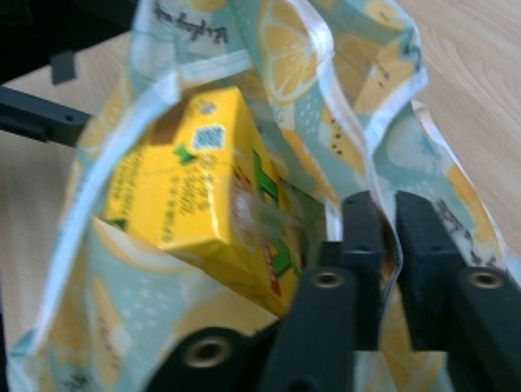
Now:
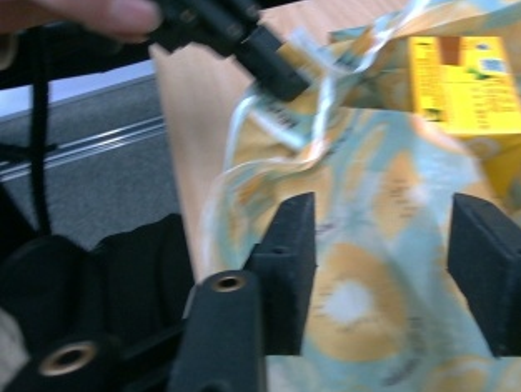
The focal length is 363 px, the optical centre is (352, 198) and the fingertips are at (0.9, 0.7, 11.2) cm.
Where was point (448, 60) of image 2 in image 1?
[161, 138]
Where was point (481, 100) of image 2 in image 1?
[175, 197]
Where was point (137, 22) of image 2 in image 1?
out of view
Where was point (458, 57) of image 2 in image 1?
[175, 130]
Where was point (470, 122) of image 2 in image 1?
[155, 232]
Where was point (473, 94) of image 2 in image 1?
[170, 187]
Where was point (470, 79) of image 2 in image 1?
[174, 163]
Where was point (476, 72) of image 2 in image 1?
[185, 152]
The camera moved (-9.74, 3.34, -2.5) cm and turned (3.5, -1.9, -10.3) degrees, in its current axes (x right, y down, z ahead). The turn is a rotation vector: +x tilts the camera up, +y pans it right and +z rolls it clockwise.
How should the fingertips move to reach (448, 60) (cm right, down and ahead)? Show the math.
In image 1: (161, 138)
Lens distortion: small
Without the rotation = (161, 138) rotated by (-3.5, 1.9, 10.3) degrees = (189, 130)
Parallax in x = 189 - 448 = -259 px
Pixels from centre = 189 - 352 = -163 px
Depth = (focal length * move right - pixels from centre * move ahead) / parallax = (363 * (-9.74) - (-163) * (-2.5)) / (-259) = (-3535.62 - 407.5) / (-259) = -3943.12 / (-259) = 15.2 cm
Right of the camera = (x - centre x) * depth / focal length = (448 - 352) * 15.2 / 363 = 4.0 cm
Down from the camera = (y - centre y) * depth / focal length = (60 - 198) * 15.2 / 363 = -5.8 cm
From the fingertips = (right, down, depth) - fingertips = (4.0, -5.8, 15.2) - (0.9, 0.7, 11.2) = (3.1, -6.5, 4.0) cm
Between the fingers? no
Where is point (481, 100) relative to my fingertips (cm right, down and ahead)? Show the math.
In image 1: (175, 197)
Lens distortion: small
Without the rotation = (175, 197) rotated by (-3.5, 1.9, 10.3) degrees = (191, 189)
Parallax in x = 191 - 481 = -290 px
Pixels from centre = 191 - 352 = -161 px
Depth = (focal length * move right - pixels from centre * move ahead) / parallax = (363 * (-9.74) - (-161) * (-2.5)) / (-290) = (-3535.62 - 402.5) / (-290) = -3938.12 / (-290) = 13.6 cm
Right of the camera = (x - centre x) * depth / focal length = (481 - 352) * 13.6 / 363 = 4.8 cm
Down from the camera = (y - centre y) * depth / focal length = (100 - 198) * 13.6 / 363 = -3.7 cm
From the fingertips = (right, down, depth) - fingertips = (4.8, -3.7, 13.6) - (0.9, 0.7, 11.2) = (3.9, -4.4, 2.4) cm
Between the fingers? no
